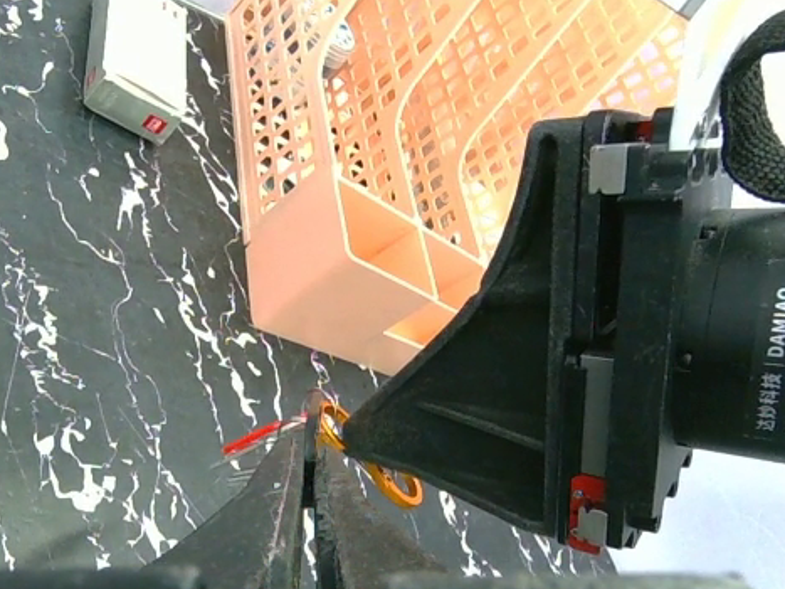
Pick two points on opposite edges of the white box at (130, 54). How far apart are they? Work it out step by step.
Physical size ≈ 6.2 cm
Opposite edges: (87, 50), (186, 61)
Size in the image = sqrt((186 - 87)^2 + (61 - 50)^2) = 100 px
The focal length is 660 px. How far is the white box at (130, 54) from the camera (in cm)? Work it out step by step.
Distance from the camera = focal length * physical size / size in the image = 660 * 6.2 / 100 = 40.9 cm
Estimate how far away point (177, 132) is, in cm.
45.7
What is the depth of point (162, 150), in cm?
43.7
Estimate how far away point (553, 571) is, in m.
0.568
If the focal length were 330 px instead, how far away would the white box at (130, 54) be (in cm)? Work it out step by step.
Distance from the camera = focal length * physical size / size in the image = 330 * 6.2 / 100 = 20.5 cm
